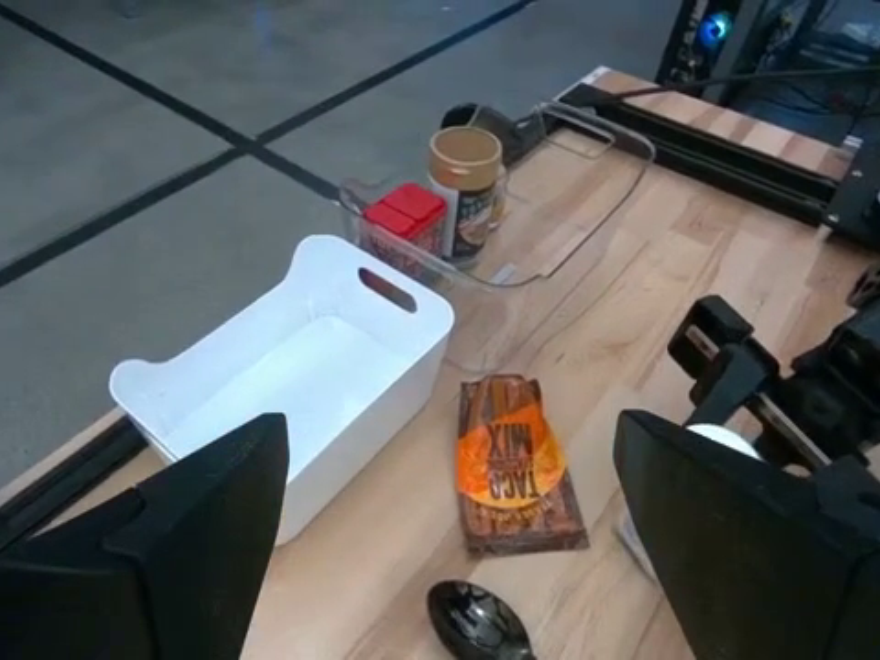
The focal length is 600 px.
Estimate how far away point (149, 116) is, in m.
2.43
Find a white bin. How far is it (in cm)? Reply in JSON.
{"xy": [285, 396], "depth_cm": 44.7}
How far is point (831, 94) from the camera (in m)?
2.35
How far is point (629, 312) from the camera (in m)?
0.53
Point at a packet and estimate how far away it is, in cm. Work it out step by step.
Pixel: (508, 464)
Endpoints: (485, 376), (529, 552)
Span in the image = √((529 - 485)² + (552 - 376)²) = 181 px
True span ≈ 12.1 cm
Distance from the camera = focal length · true span / span in the image = 600 · 12.1 / 181 = 40.1 cm
